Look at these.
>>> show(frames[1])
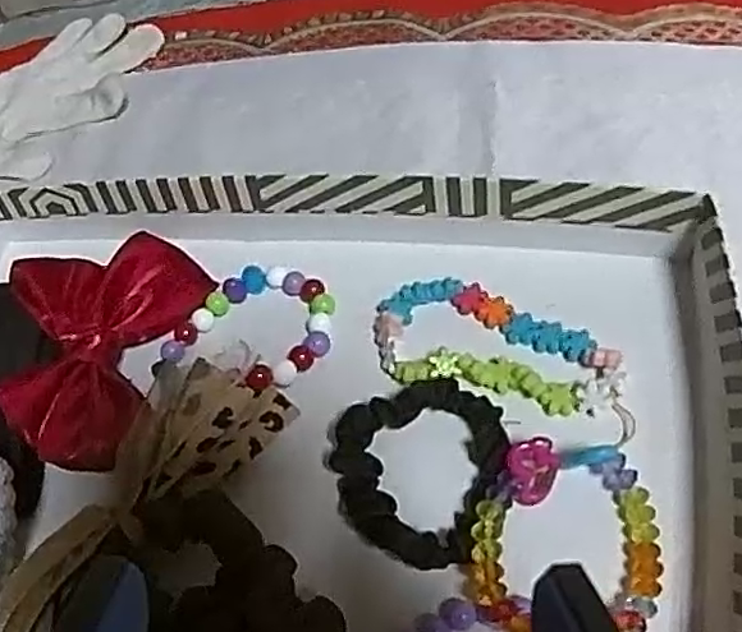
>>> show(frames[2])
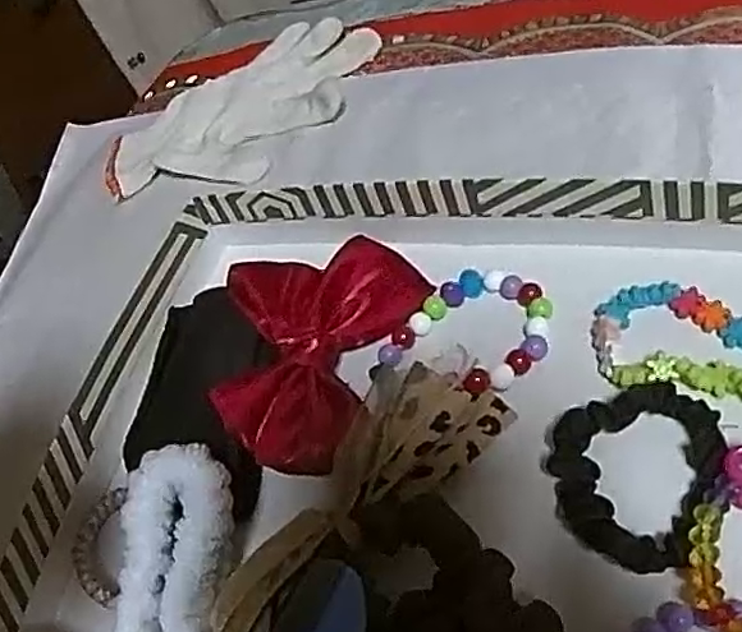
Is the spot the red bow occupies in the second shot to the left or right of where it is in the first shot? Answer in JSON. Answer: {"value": "right"}
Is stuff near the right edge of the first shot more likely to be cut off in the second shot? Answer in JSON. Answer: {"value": "yes"}
